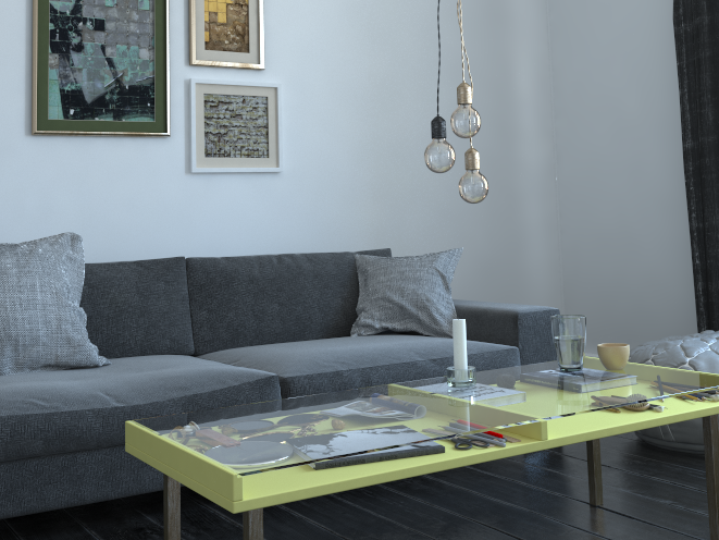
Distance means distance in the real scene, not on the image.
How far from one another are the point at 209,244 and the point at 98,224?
0.48 metres

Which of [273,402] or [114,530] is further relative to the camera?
[273,402]

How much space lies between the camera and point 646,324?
4711mm

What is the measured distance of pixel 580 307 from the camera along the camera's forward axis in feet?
16.7

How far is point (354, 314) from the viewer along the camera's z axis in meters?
4.03

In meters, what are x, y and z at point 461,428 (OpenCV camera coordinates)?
(0.94, 1.43, 9.07)

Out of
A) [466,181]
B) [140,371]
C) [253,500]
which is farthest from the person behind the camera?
[140,371]

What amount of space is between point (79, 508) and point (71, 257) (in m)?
0.83

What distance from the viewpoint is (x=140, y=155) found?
4.01 m

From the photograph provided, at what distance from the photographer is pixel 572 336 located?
8.67ft

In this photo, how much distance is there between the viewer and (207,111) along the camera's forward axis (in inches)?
163

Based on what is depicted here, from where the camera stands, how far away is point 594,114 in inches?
193

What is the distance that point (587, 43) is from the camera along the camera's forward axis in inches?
193

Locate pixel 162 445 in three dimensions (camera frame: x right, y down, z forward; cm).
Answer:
(-39, 35, 202)

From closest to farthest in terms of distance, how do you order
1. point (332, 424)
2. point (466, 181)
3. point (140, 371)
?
point (466, 181) → point (140, 371) → point (332, 424)

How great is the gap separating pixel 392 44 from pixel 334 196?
0.83m

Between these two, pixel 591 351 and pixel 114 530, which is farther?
pixel 591 351

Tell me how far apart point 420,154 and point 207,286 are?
1453 mm

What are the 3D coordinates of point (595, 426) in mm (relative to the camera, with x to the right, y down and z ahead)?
(524, 342, 2183)

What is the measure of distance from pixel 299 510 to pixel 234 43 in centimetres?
215

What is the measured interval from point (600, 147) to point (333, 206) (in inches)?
57.6

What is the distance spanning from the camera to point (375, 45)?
15.0ft
